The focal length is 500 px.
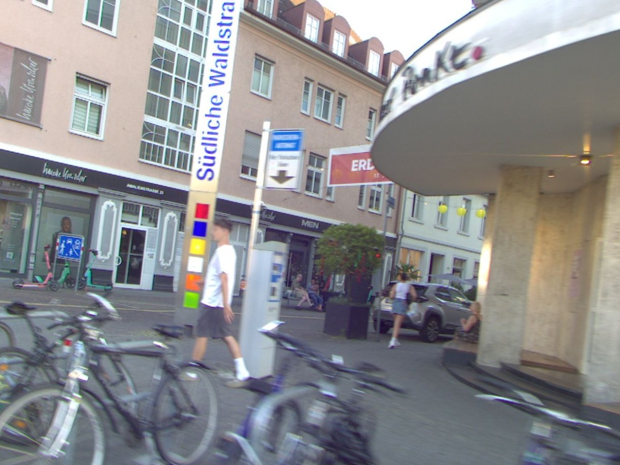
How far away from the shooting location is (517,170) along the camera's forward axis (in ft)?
29.5

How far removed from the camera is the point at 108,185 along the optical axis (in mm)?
16587

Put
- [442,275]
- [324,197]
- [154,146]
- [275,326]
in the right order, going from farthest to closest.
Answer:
1. [442,275]
2. [324,197]
3. [154,146]
4. [275,326]

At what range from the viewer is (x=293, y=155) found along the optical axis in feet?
20.8

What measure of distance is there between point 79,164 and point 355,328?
34.2 ft

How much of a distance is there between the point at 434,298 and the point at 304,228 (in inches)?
408

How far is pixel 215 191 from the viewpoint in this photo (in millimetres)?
8603

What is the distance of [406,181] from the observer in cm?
1153

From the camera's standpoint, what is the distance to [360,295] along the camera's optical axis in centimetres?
2744

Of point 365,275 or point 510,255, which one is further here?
point 365,275

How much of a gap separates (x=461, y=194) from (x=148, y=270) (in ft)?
36.9

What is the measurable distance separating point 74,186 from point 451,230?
75.8 ft

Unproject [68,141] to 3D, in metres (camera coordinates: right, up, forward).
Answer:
(-7.86, 2.85, 15.73)

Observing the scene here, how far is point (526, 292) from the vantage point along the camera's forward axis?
8811 mm

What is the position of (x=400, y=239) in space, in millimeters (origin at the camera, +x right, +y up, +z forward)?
(4900, -421, 28329)

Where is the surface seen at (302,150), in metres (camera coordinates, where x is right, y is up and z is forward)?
(-0.10, 0.94, 6.13)

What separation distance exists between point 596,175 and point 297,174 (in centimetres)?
562

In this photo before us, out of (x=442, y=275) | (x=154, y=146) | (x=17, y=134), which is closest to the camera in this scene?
(x=17, y=134)

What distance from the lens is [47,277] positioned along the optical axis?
12.6 m

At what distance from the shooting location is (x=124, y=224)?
17260mm

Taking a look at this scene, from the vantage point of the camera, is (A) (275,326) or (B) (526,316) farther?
(B) (526,316)

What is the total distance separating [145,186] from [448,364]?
12.5m

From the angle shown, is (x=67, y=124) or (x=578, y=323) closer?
(x=578, y=323)
